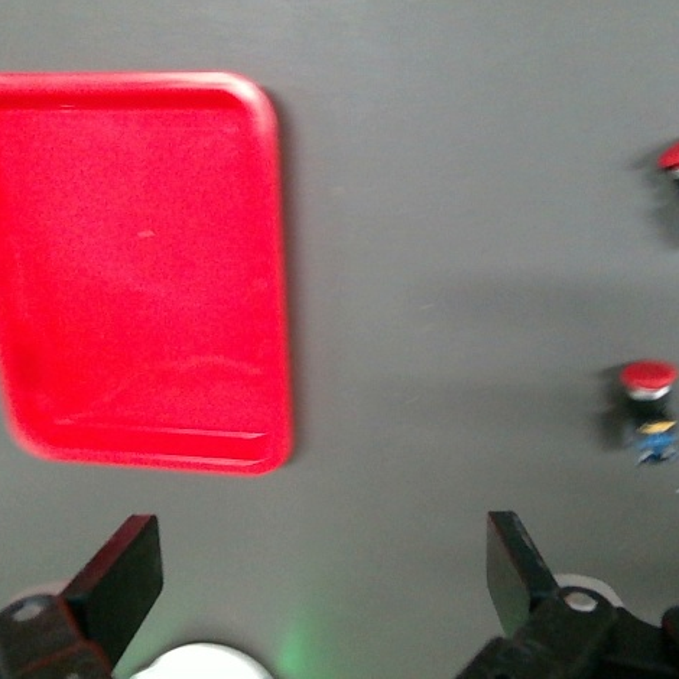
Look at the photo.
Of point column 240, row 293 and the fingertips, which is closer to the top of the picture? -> point column 240, row 293
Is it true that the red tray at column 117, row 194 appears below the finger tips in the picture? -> no
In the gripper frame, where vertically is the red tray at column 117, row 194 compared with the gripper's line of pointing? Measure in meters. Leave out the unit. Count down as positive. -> -0.15
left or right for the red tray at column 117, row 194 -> left
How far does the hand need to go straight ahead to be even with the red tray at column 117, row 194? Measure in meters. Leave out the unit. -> 0.31
